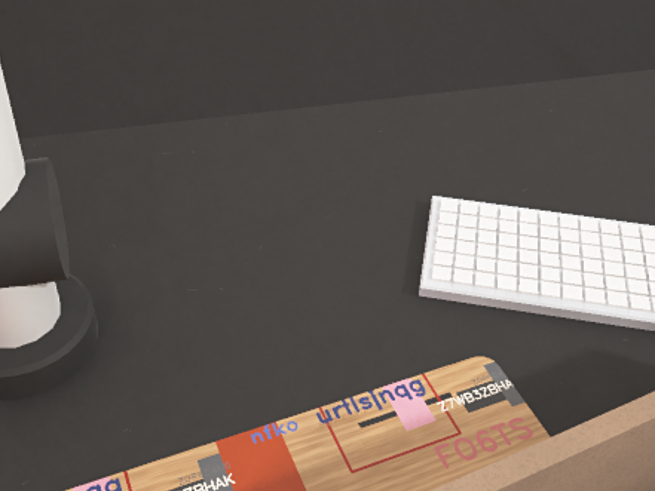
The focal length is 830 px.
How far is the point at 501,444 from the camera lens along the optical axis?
62.7 centimetres

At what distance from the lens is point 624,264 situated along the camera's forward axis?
2.486 feet

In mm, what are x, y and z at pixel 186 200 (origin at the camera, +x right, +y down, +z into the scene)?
(-140, -44, 827)

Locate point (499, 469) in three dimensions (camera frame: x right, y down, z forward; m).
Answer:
(0.085, 0.111, 0.415)

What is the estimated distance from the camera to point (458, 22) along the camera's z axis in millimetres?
2822

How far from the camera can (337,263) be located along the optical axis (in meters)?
0.768

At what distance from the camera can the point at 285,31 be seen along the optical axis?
2.740 meters

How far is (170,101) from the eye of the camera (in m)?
2.413

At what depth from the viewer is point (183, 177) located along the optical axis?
85.5 centimetres

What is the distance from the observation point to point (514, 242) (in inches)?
30.36

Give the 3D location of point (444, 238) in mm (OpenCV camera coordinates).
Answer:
(109, -7, 776)

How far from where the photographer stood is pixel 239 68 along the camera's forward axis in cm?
255.8
